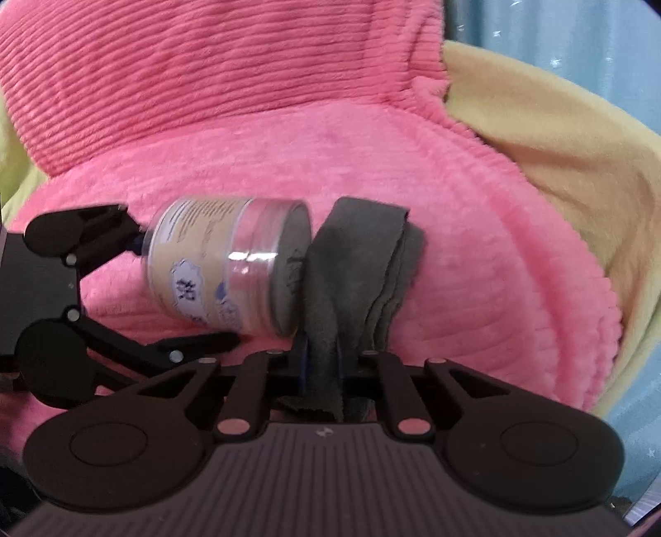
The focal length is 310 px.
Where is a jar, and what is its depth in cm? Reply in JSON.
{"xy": [223, 262], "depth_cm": 14.7}
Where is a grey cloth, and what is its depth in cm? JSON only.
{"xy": [343, 300], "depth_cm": 15.9}
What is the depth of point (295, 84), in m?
0.466
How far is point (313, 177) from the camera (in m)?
0.332
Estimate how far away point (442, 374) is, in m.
0.076
